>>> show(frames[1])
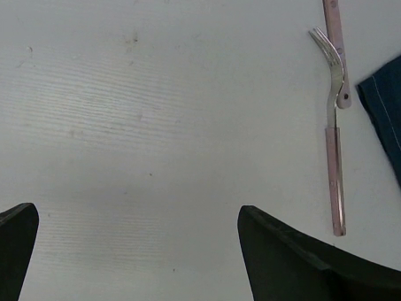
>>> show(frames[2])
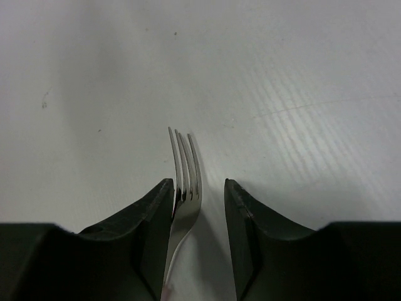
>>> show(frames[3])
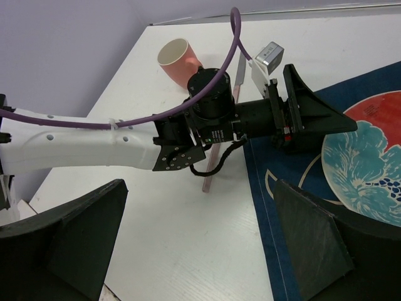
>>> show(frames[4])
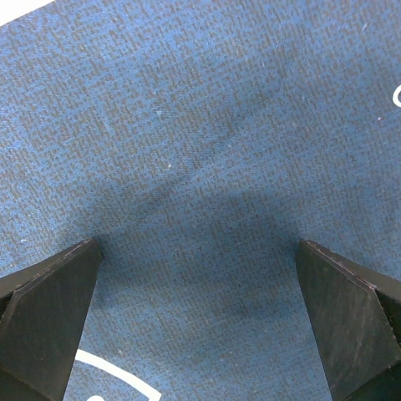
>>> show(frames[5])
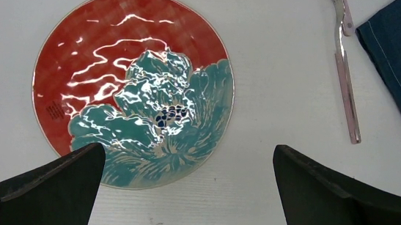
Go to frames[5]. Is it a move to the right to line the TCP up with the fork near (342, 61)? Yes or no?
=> Yes
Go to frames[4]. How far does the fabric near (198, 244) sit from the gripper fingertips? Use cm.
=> The gap is 0.2 cm.
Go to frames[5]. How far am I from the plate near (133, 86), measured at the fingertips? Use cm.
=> Close to 19.3 cm.
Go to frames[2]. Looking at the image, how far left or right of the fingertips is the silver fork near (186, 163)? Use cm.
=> It's 0.8 cm left.
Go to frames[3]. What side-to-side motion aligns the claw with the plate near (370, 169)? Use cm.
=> Roughly 24.6 cm right for the plate near (370, 169).
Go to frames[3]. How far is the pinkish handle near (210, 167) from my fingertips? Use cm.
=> The gap is 33.7 cm.
